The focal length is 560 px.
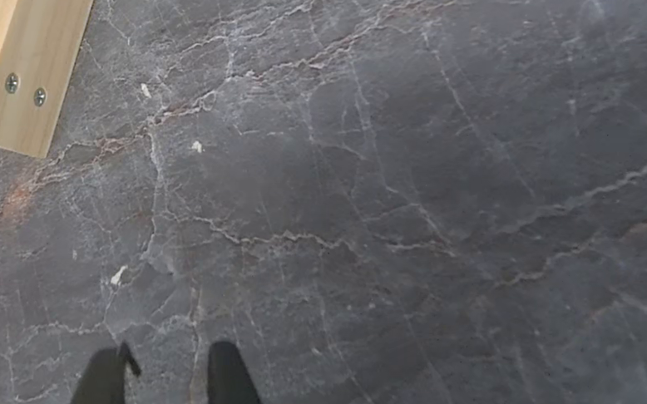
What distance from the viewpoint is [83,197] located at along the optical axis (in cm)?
19.1

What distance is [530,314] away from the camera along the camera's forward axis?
0.158 m

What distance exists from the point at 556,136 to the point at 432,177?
1.20 inches

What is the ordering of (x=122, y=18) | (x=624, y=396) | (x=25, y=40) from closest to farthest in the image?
(x=624, y=396), (x=25, y=40), (x=122, y=18)

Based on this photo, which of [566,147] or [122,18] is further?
[122,18]

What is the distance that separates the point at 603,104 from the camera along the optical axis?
0.527ft

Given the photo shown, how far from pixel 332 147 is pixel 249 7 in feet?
0.179

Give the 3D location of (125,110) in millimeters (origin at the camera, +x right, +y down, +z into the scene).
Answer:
(-71, -30, 193)

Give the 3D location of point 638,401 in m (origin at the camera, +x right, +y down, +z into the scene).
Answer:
(0.062, 0.036, 0.152)

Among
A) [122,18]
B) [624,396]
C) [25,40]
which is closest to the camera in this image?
[624,396]

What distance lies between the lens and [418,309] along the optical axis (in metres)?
0.163

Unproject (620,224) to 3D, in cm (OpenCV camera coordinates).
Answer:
(6.5, 0.2, 15.7)

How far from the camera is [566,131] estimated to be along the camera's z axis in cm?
16.2

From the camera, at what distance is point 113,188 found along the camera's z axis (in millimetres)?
189

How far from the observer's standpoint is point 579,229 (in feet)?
0.520

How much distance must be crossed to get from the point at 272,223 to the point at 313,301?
0.076ft

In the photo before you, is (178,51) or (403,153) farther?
(178,51)

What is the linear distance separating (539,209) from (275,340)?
0.245ft

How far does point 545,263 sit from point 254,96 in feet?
0.285

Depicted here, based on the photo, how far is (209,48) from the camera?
188mm

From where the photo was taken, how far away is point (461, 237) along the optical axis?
163mm

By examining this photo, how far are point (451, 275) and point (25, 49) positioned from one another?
0.149 m

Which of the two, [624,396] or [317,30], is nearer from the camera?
[624,396]
